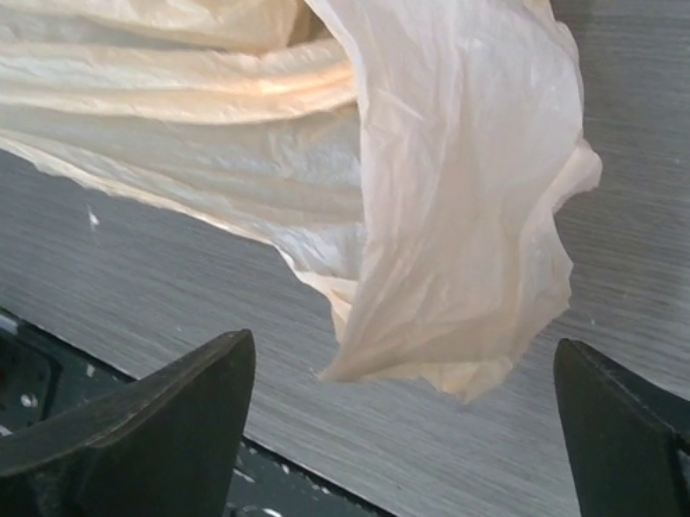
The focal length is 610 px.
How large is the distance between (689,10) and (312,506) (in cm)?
33.0

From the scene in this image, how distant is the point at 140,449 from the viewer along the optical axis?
9.3 centimetres

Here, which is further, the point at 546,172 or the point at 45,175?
the point at 45,175

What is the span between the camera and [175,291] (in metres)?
0.438

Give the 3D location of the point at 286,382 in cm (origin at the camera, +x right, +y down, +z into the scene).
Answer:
(-3.5, 7.7, 37.8)

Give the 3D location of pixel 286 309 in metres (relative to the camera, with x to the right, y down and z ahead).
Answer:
(-0.035, 0.032, 0.382)

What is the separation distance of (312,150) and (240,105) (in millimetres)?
41

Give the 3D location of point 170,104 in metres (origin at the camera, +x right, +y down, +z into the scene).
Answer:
(-0.082, -0.073, 0.299)

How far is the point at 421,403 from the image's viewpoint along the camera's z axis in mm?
325

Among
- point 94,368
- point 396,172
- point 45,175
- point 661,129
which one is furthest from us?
point 45,175

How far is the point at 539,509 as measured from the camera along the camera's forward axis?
0.284 metres

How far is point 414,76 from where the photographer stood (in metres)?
0.141

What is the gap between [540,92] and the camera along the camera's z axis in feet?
0.469

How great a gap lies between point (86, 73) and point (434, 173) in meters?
0.227

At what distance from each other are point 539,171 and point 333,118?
0.164 m

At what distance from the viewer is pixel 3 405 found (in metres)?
0.523

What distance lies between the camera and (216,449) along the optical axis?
0.126 meters

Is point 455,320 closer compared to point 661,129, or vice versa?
point 455,320

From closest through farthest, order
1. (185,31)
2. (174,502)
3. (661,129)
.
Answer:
(174,502), (661,129), (185,31)

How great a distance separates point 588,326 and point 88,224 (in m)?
0.388

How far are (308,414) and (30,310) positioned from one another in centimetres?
29.7

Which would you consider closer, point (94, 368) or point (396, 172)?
point (396, 172)

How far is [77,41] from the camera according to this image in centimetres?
30.2
